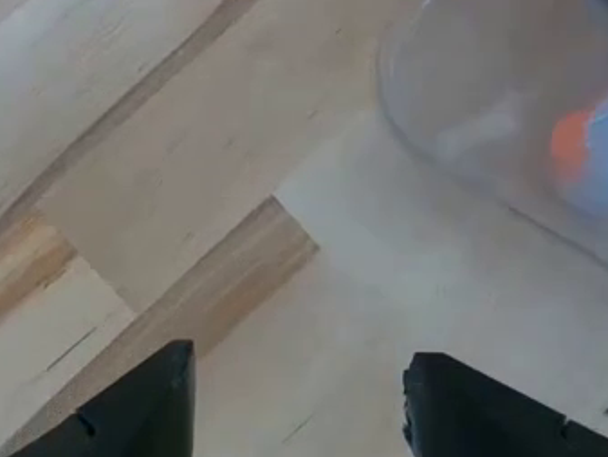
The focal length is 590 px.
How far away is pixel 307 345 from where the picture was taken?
17.4cm

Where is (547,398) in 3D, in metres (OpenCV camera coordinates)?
(0.076, 0.053, 0.185)

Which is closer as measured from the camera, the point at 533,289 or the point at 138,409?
the point at 138,409

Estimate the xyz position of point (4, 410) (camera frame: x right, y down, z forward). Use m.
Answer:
(-0.087, 0.053, 0.158)

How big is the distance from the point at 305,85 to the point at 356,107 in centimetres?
1.6

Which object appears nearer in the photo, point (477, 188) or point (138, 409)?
point (138, 409)

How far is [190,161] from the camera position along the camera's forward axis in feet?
0.56

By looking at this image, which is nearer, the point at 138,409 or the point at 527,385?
the point at 138,409

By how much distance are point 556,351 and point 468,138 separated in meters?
0.07

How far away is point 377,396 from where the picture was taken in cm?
17.7

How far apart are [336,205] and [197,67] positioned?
0.188 feet

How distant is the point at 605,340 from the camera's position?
0.621 feet

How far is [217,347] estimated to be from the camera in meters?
0.17

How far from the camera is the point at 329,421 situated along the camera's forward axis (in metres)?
0.17

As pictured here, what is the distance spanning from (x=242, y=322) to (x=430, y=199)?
68 millimetres

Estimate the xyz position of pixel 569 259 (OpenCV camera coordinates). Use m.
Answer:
(0.082, 0.010, 0.189)

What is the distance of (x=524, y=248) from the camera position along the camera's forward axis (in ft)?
0.61

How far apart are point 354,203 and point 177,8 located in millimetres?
77

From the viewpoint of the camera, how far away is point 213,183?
0.562ft

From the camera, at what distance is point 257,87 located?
0.17 m
